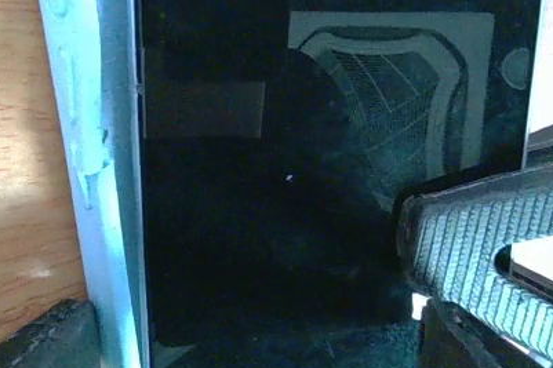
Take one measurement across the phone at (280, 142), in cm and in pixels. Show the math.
Actual span ≈ 6.7 cm
Endpoints: (141, 142), (524, 142)
Span in the image = 524 - 141 = 383 px
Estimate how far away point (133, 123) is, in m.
0.087
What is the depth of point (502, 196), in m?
0.091
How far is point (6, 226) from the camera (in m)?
0.085
